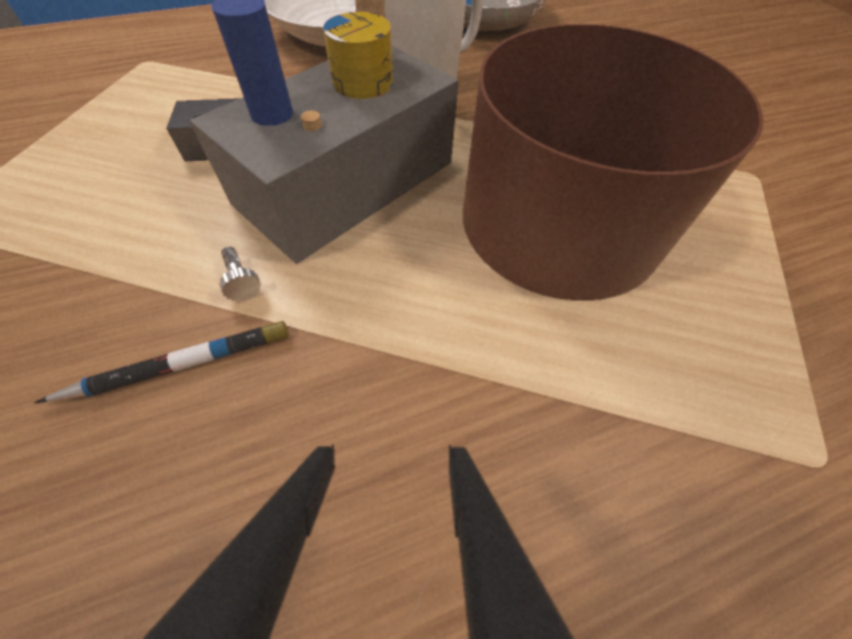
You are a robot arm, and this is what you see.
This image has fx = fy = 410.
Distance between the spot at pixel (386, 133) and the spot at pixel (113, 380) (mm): 223
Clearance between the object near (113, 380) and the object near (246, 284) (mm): 28
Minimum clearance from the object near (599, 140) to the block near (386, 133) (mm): 30
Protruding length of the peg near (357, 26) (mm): 35
